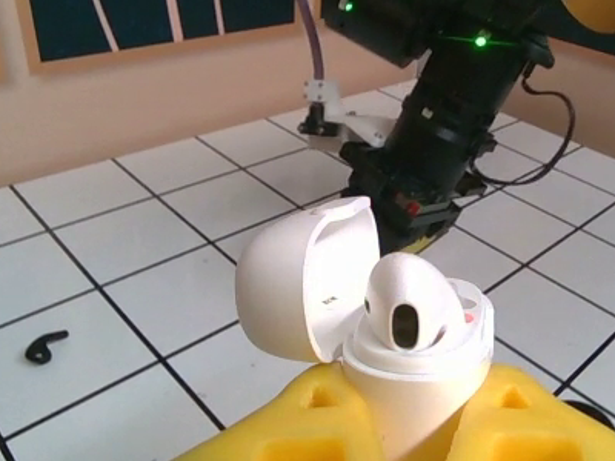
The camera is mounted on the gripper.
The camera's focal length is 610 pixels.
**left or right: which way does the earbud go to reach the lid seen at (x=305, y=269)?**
Left

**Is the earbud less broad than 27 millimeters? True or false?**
True

